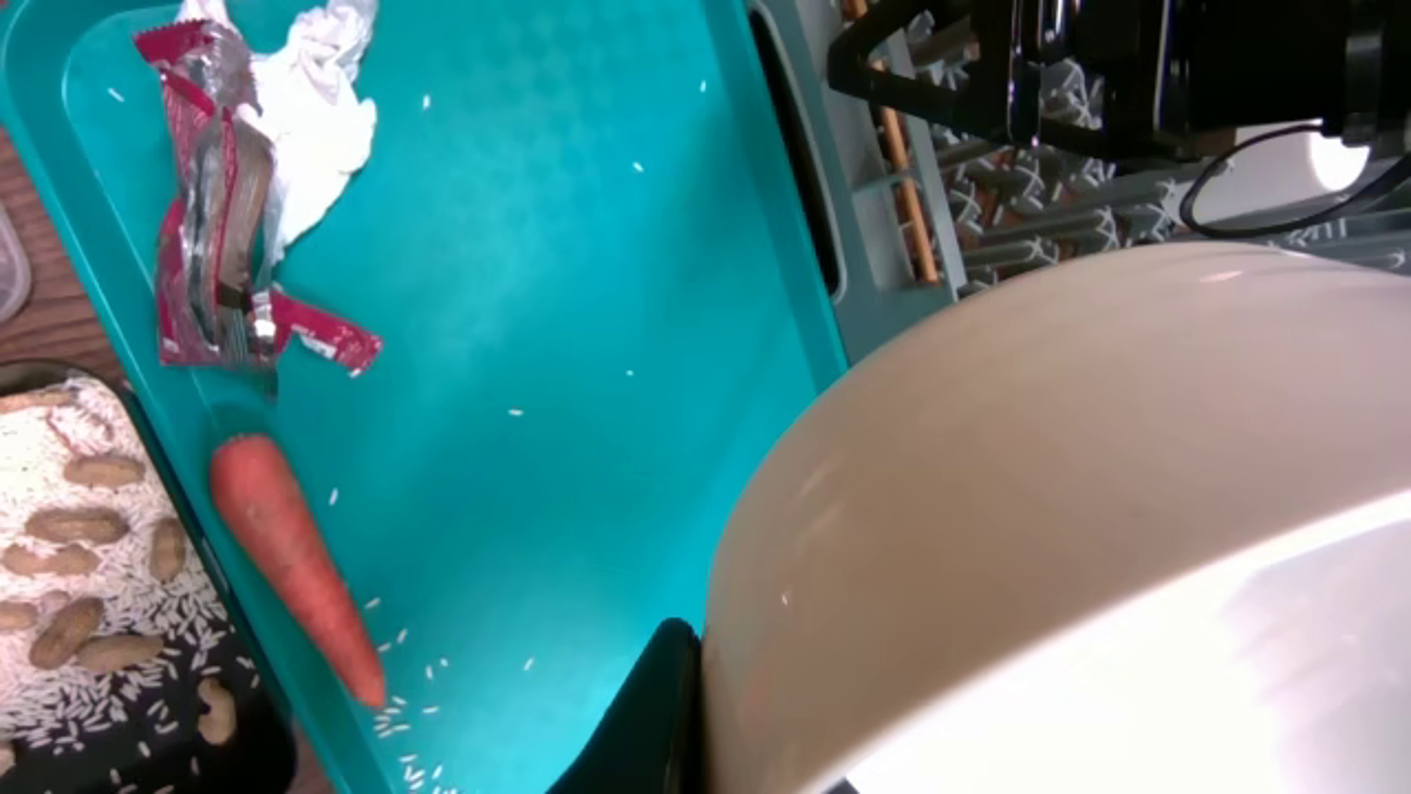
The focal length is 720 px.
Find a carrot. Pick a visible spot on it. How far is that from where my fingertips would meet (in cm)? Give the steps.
Where the fingertips would meet: pixel (701, 652), depth ≈ 9.5 cm
Carrot: pixel (256, 495), depth ≈ 27.2 cm
Forward = object depth - fingertip depth = 27.2 - 9.5 = 17.7 cm
Right of the fingertips ≈ -17.2 cm
Down from the fingertips ≈ 0.3 cm
Straight-line distance = sqrt(forward^2 + right^2 + down^2) = sqrt(17.7^2 + (-17.2)^2 + 0.3^2) = 24.7 cm
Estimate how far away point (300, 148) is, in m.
0.271
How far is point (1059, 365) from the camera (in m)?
0.068
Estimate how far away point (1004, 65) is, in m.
0.190
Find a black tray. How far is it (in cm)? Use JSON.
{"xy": [252, 764], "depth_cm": 29.9}
